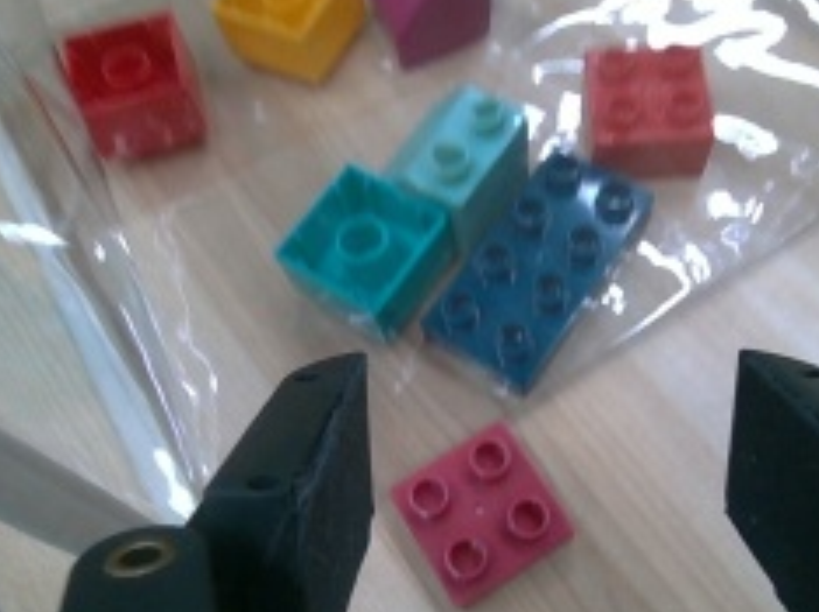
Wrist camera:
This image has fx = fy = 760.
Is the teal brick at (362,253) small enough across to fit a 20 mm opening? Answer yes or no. No
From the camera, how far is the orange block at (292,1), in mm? Roughly 218 mm
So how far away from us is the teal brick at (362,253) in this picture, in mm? Roughly 195 mm
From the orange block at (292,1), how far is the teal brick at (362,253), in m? Roughly 0.083 m
